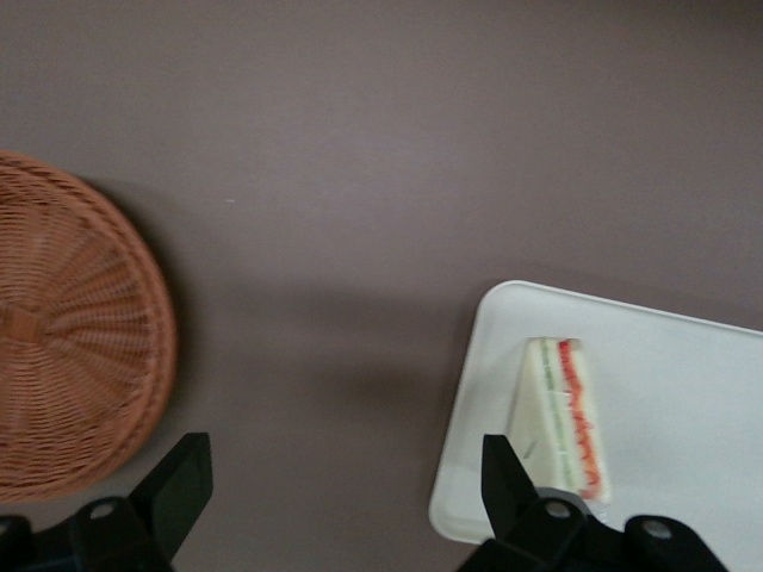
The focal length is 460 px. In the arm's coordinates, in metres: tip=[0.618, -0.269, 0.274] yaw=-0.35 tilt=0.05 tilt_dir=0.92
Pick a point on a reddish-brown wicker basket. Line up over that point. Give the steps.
Reddish-brown wicker basket: pixel (73, 358)
Going straight down, the gripper lands at: (365, 315)
Error right in the image ≈ -0.266 m
Error up in the image ≈ -0.034 m
Image right, in the arm's axes = (cos(yaw), sin(yaw)) = (cos(-0.35), sin(-0.35)) = (0.939, -0.343)
Image up, in the arm's axes = (-sin(yaw), cos(yaw)) = (0.343, 0.939)
Move = error right · image right + error up · image up = -0.266 · (0.939, -0.343) + (-0.034) · (0.343, 0.939) = (-0.261, 0.059) m
Target = tip + move = (0.618, -0.269) + (-0.261, 0.059) = (0.357, -0.210) m
Length of the move = √((-0.261)² + 0.059²) = 0.268 m
Already lined up (within 0.02 m)? 0.268 ≥ 0.02, so no
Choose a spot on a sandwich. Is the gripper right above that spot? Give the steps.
Sandwich: pixel (560, 417)
Going straight down, the gripper lands at: (365, 315)
Error right in the image ≈ 0.162 m
Error up in the image ≈ -0.078 m
Image right, in the arm's axes = (cos(yaw), sin(yaw)) = (cos(-0.35), sin(-0.35)) = (0.939, -0.343)
Image up, in the arm's axes = (-sin(yaw), cos(yaw)) = (0.343, 0.939)
Move = error right · image right + error up · image up = 0.162 · (0.939, -0.343) + (-0.078) · (0.343, 0.939) = (0.125, -0.129) m
Target = tip + move = (0.618, -0.269) + (0.125, -0.129) = (0.743, -0.398) m
Length of the move = √(0.125² + (-0.129)²) = 0.180 m
Lined up (within 0.02 m)? 0.180 ≥ 0.02, so no
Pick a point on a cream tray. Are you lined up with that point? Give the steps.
Cream tray: pixel (692, 393)
Going straight down, the gripper lands at: (365, 315)
Error right in the image ≈ 0.318 m
Error up in the image ≈ -0.083 m
Image right, in the arm's axes = (cos(yaw), sin(yaw)) = (cos(-0.35), sin(-0.35)) = (0.939, -0.343)
Image up, in the arm's axes = (-sin(yaw), cos(yaw)) = (0.343, 0.939)
Move = error right · image right + error up · image up = 0.318 · (0.939, -0.343) + (-0.083) · (0.343, 0.939) = (0.270, -0.187) m
Target = tip + move = (0.618, -0.269) + (0.270, -0.187) = (0.888, -0.456) m
Length of the move = √(0.270² + (-0.187)²) = 0.328 m
Lined up (within 0.02 m)? 0.328 ≥ 0.02, so no
